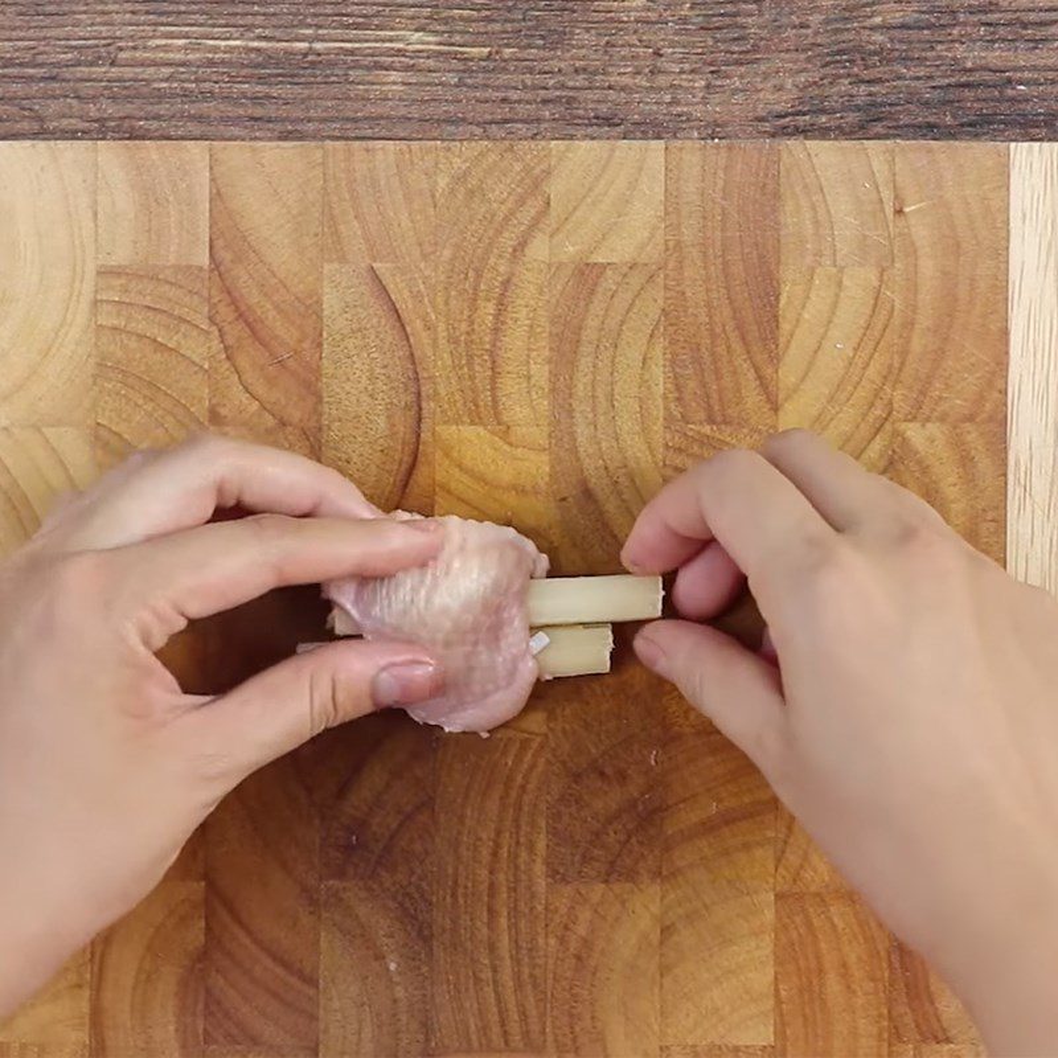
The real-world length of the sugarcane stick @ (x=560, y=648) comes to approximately 9.3 centimetres.
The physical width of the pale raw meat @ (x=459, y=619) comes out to 6.2 centimetres.
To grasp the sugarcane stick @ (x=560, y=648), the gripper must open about 1.6 centimetres.
